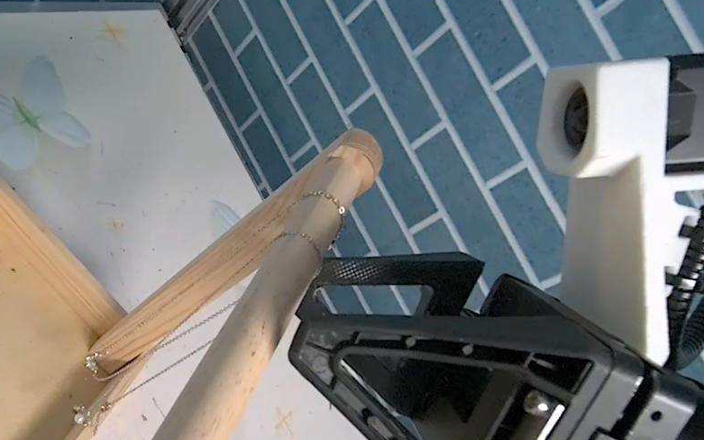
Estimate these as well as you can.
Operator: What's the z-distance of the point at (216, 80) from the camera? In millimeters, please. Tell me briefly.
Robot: The depth of the point at (216, 80) is 689 millimeters.
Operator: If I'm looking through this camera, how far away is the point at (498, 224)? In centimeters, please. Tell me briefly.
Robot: The depth of the point at (498, 224) is 57.6 centimeters.
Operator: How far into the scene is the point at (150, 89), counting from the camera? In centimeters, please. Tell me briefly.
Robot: The range from the camera to the point at (150, 89) is 55.8 centimeters.
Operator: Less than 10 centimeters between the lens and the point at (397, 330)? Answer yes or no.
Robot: No.
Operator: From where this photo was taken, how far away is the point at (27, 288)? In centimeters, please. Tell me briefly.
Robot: The point at (27, 288) appears at a camera distance of 37.4 centimeters.
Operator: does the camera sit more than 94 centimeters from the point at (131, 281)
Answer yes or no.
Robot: No.
